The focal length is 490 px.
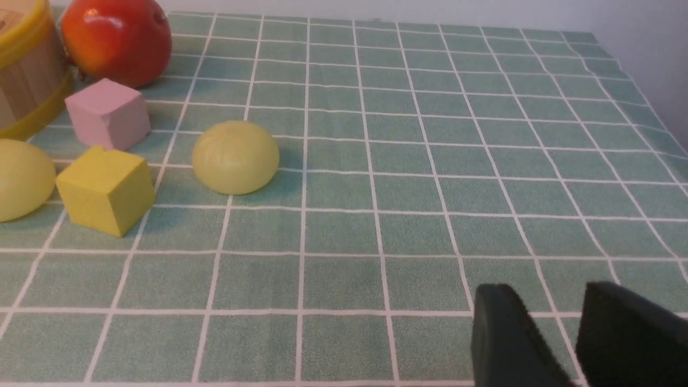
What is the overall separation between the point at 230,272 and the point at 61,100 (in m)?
0.214

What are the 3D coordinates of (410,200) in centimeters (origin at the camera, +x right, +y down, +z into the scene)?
(3.9, -0.1, 33.7)

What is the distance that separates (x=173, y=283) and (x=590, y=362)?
22.5 cm

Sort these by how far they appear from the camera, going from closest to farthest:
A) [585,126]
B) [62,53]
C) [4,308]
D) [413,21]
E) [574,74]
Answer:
[4,308] < [62,53] < [585,126] < [574,74] < [413,21]

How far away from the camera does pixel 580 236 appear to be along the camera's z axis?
1.073ft

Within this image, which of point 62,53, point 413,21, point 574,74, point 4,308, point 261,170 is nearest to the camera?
point 4,308

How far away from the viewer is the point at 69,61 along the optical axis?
38.4 cm

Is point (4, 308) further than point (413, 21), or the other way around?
point (413, 21)

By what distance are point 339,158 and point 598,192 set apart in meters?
0.194

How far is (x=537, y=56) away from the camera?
0.517 m

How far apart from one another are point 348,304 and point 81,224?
17.0cm

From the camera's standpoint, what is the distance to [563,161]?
38.8cm

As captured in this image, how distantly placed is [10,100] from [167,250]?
0.519 feet

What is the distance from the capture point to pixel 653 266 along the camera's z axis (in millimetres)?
315

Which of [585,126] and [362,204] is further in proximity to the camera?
[585,126]

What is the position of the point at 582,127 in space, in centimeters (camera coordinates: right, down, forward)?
(19.9, -6.6, 42.8)

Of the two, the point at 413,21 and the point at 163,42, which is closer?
the point at 163,42

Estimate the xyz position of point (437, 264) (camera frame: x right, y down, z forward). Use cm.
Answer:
(5.1, 3.8, 29.7)

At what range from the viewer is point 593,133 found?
422 millimetres

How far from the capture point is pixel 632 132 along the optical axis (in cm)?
42.8

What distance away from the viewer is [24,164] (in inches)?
11.41

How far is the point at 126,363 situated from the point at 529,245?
243 mm

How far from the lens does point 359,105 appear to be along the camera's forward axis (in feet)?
1.375
